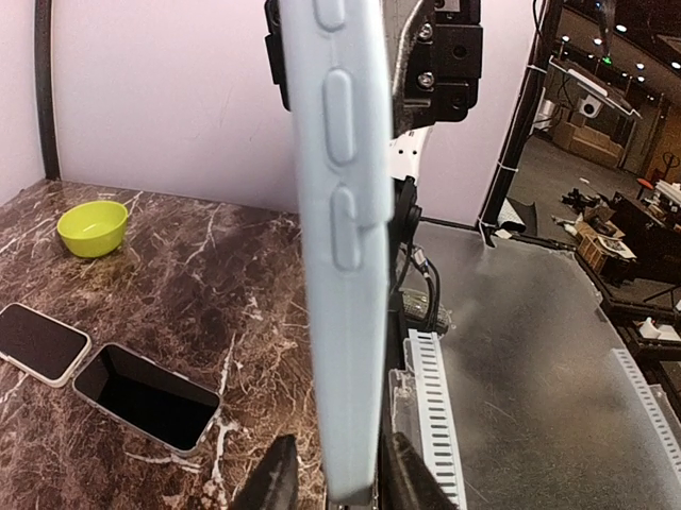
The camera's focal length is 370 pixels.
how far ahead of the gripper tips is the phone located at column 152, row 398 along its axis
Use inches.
6.0
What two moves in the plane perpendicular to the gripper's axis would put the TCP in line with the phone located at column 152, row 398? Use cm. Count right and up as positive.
(-17.1, -15.5)
